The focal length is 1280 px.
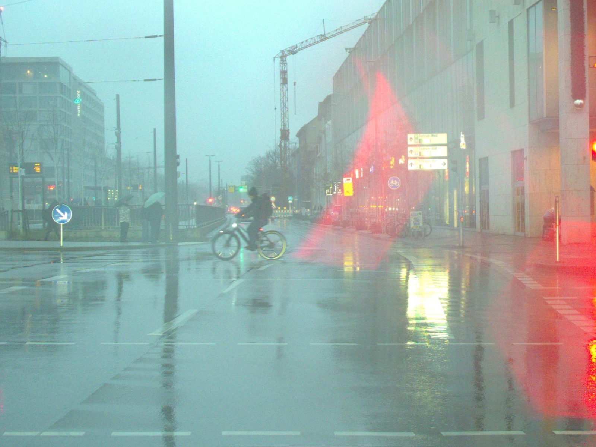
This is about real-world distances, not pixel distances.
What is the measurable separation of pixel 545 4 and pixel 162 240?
17566 mm

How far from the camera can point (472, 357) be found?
56.3 metres

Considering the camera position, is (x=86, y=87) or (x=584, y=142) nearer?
(x=86, y=87)

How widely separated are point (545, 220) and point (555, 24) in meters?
7.78

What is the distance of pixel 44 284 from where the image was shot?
3953 centimetres

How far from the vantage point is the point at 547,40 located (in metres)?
49.3

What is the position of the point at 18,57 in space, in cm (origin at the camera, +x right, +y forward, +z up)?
(-848, 3891, 500)

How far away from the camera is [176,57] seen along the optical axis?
4563 centimetres

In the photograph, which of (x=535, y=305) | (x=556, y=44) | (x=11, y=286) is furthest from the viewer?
(x=535, y=305)

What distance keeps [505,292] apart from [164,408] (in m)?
48.2

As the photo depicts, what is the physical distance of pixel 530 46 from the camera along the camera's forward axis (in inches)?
2059

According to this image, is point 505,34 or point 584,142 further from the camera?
point 505,34

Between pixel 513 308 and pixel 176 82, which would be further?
pixel 513 308

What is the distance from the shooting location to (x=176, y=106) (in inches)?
1805

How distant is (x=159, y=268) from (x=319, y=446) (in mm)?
32145

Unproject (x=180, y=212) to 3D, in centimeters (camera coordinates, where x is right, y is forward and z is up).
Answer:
(-422, 4569, 39)

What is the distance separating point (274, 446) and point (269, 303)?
2335cm

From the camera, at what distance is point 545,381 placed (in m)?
55.6

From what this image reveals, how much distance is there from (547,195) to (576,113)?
642cm

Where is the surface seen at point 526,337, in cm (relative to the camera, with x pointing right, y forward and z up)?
(1007, 5599, -499)

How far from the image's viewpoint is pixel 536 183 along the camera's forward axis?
168ft

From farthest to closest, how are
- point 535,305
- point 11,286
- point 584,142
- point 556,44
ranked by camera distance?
point 535,305, point 556,44, point 584,142, point 11,286

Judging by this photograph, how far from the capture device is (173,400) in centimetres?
943
